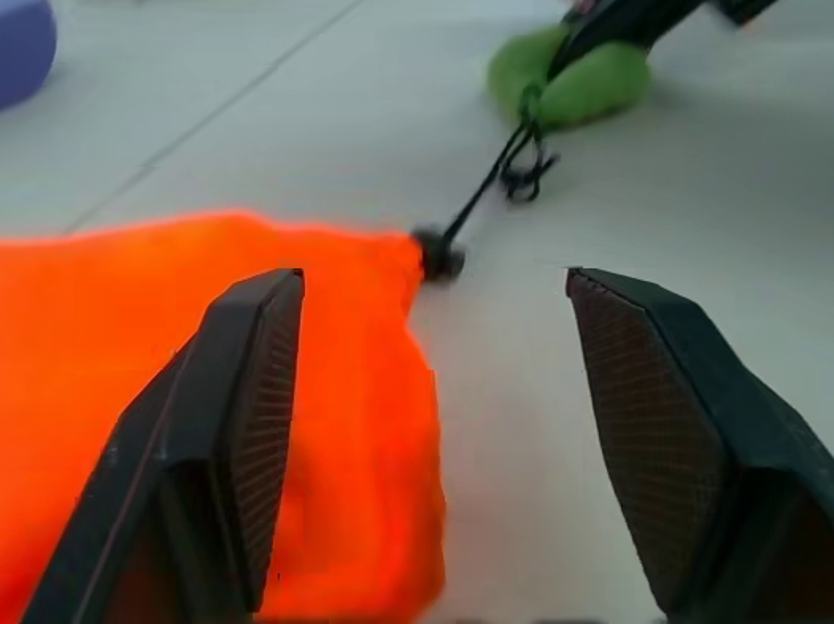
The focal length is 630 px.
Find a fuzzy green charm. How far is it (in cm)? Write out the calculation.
Pixel: (607, 83)
Opposite edges: (495, 97), (645, 51)
Apparent size = √((645 - 495)² + (97 - 51)²) = 157 px
Actual size ≈ 6.0 cm
Depth = focal length × actual size / apparent size = 630 × 6.0 / 157 = 24.1 cm
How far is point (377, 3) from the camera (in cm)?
41.0
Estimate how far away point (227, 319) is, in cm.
7.7
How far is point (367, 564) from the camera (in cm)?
11.6
